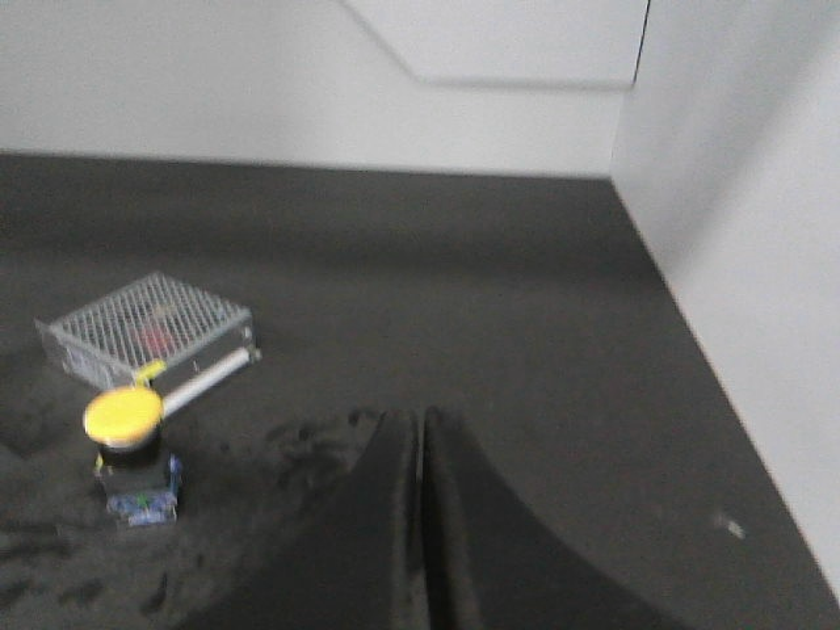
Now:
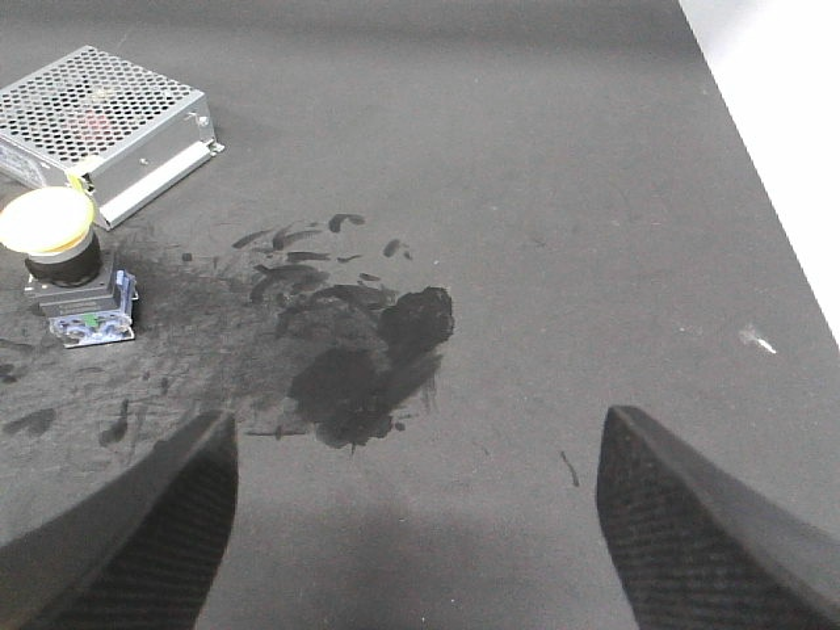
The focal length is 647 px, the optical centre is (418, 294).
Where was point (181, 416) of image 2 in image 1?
[213, 589]
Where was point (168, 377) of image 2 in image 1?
[203, 553]
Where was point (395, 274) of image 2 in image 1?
hidden
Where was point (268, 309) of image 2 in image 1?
[293, 493]
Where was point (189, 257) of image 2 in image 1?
[227, 448]
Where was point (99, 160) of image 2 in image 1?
[160, 365]
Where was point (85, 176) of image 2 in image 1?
[149, 378]
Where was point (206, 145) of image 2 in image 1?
[248, 353]
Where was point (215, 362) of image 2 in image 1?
[245, 541]
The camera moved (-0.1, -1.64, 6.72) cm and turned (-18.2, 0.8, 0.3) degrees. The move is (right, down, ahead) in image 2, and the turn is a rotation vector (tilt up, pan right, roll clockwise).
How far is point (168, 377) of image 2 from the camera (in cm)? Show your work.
Match in image 1: (203, 553)
Lens distortion: small
With the camera's turn undone = (203, 553) rotated by (18.2, -0.8, -0.3) degrees = (209, 337)
Disparity in x = 209 - 168 = 41 px
Pixels from centre = 209 - 418 = -209 px
Depth = (focal length * move right - pixels from centre * move ahead) / disparity = (647 * (-0.1) - (-209) * 6.72) / 41 = (-64.7 - (-1404.48)) / 41 = 1339.78 / 41 = 32.7 cm
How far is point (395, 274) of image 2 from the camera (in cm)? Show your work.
Match in image 1: hidden, so can't triangulate
Estimated depth ~ 36.6 cm
